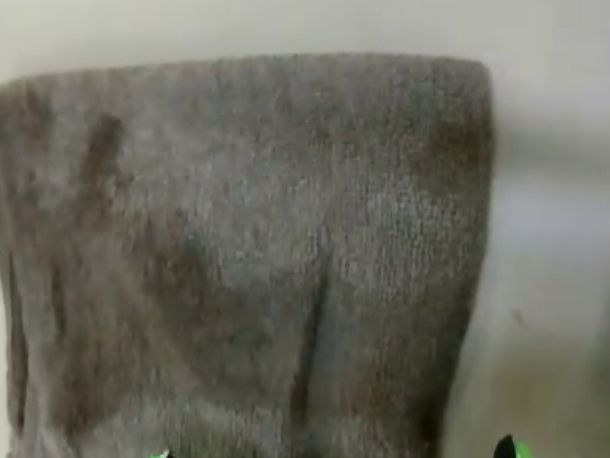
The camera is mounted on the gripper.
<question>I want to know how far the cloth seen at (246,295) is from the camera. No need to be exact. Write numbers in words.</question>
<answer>One hundred fifty-seven millimetres.</answer>
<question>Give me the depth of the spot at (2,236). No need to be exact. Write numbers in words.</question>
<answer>One hundred eighty-one millimetres.</answer>
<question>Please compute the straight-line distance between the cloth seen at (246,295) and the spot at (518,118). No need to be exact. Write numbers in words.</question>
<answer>Eighty-nine millimetres.</answer>
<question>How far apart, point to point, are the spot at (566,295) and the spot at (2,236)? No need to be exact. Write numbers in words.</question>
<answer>One hundred eighty-one millimetres.</answer>
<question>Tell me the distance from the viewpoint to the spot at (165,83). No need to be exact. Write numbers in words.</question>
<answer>One hundred sixty-two millimetres.</answer>
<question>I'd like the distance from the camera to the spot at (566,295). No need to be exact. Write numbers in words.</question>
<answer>One hundred forty-three millimetres.</answer>
